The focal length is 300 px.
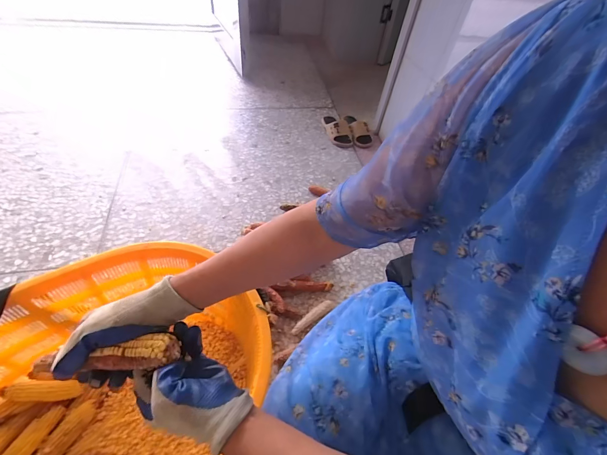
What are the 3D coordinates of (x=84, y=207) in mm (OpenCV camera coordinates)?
(-829, -75, 1139)

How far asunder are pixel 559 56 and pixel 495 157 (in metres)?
0.06

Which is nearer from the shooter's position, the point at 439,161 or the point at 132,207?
the point at 439,161

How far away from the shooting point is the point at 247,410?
1.017ft

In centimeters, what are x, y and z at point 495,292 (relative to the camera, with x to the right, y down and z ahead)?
(12.9, 4.4, 20.3)

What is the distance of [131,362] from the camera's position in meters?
0.34

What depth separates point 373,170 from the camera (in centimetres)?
27.1

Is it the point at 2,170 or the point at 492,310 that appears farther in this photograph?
the point at 2,170

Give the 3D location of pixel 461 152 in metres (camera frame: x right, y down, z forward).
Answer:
(0.108, -0.051, 0.205)

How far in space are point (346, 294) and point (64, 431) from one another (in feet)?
2.52

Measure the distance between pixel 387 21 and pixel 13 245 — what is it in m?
2.44

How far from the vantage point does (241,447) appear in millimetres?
286

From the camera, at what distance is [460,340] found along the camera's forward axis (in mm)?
237

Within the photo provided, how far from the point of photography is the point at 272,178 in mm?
1335

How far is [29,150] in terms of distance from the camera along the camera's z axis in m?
1.32

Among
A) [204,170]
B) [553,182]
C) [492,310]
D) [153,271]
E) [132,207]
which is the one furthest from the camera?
[204,170]

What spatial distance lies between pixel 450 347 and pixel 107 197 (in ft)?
4.30

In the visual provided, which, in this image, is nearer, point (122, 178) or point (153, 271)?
point (153, 271)

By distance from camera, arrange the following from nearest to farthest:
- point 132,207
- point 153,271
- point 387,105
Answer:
point 153,271 → point 132,207 → point 387,105

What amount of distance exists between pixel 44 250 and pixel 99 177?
367 mm

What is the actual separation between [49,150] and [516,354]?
174.6cm

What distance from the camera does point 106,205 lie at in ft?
3.78

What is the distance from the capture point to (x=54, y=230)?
1.07 metres
